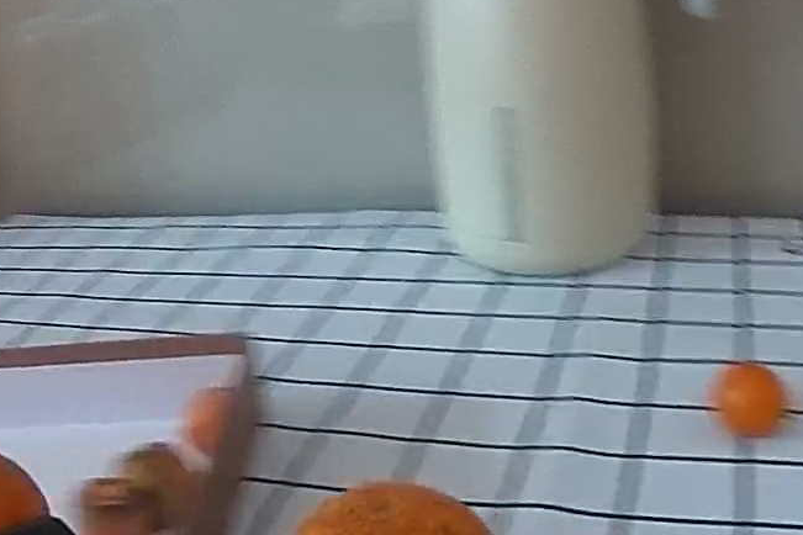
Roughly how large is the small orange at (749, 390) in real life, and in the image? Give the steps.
True span ≈ 3.3 cm
Edges: (749, 360), (749, 439)
Span in the image = 439 − 360 = 79 px
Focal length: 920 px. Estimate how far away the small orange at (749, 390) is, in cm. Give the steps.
Depth = focal length × true span / span in the image = 920 × 3.3 / 79 = 38.4 cm
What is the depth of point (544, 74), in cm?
47.6
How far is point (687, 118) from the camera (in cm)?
57.5
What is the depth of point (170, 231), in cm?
68.5
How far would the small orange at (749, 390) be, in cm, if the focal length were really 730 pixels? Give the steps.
Depth = focal length × true span / span in the image = 730 × 3.3 / 79 = 30.5 cm
